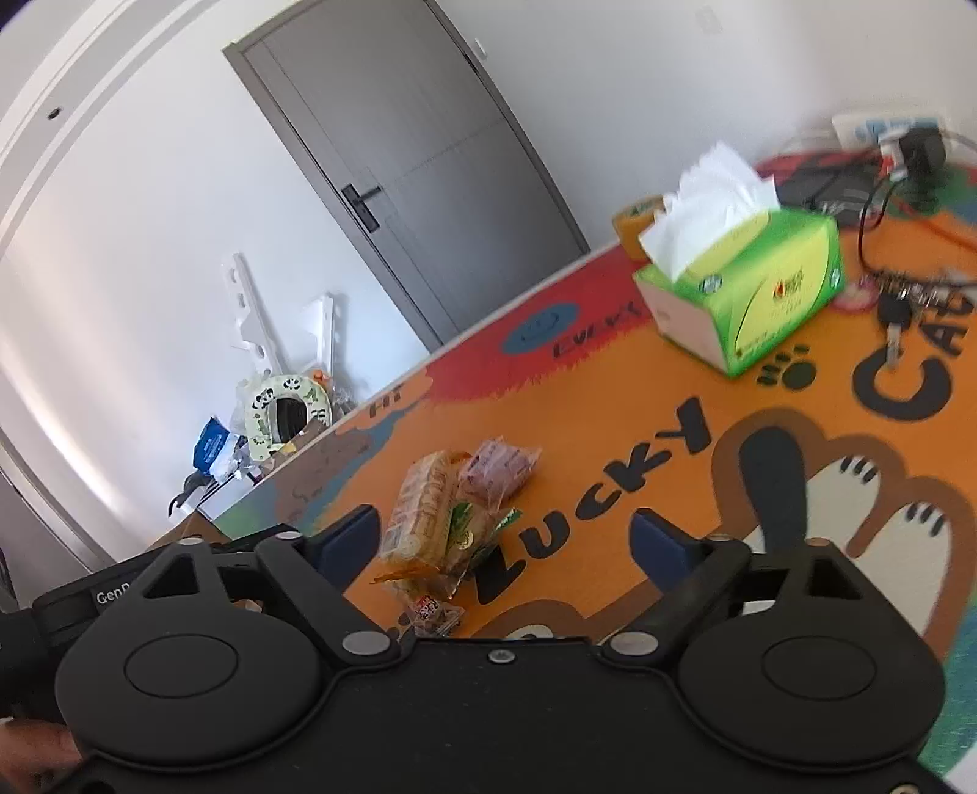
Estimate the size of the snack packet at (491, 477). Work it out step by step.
True size ≈ 4.0 cm
Edge pixels: (477, 497), (514, 446)
Apparent size = √((514 − 477)² + (497 − 446)²) = 63 px
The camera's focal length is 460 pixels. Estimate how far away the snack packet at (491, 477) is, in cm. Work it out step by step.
Distance = focal length × true size / apparent size = 460 × 4.0 / 63 = 29.2 cm
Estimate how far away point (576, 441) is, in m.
0.31
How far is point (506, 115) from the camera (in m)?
1.66
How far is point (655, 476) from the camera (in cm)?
24.4
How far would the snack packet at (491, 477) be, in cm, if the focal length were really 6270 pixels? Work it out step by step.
Distance = focal length × true size / apparent size = 6270 × 4.0 / 63 = 398.1 cm
